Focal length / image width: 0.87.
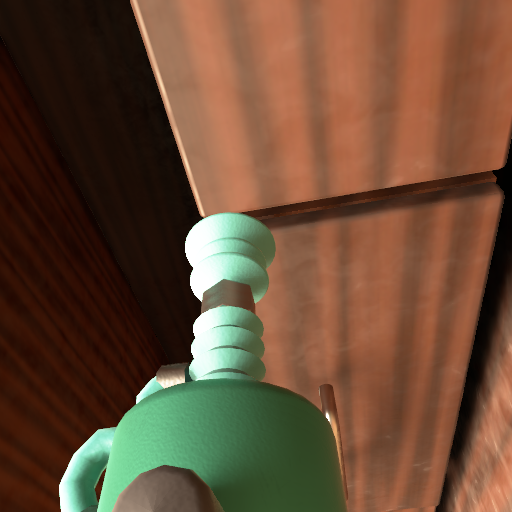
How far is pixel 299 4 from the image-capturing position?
26.4cm

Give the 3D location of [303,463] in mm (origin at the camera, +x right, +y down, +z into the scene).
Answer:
(7, 30, 64)

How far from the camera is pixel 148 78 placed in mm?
980

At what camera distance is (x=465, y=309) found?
1.416 ft

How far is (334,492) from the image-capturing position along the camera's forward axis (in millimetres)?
66

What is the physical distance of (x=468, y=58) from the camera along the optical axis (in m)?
0.286

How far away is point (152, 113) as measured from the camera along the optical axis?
1.032 metres

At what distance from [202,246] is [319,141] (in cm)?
22.5

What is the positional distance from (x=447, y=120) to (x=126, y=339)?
1.167 metres

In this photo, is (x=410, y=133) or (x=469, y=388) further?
(x=469, y=388)

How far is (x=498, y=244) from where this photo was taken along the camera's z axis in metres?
0.470

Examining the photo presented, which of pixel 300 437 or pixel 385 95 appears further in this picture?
pixel 385 95

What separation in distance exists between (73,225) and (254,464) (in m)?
1.138

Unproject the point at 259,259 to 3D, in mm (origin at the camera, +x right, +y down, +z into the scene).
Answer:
(1, 1, 116)

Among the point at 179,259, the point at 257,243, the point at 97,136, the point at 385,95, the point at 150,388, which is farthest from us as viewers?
the point at 179,259

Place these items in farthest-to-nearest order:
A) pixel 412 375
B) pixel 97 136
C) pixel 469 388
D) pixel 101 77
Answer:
pixel 97 136 → pixel 101 77 → pixel 469 388 → pixel 412 375

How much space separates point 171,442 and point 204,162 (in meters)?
0.283

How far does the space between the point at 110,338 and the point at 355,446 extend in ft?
2.616

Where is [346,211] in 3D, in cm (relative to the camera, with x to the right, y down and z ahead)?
(7.3, -3.6, 36.5)

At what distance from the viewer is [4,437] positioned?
0.755 metres

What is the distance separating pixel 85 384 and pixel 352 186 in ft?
2.981

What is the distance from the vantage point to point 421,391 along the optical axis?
523 millimetres

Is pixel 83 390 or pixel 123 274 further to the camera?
pixel 123 274
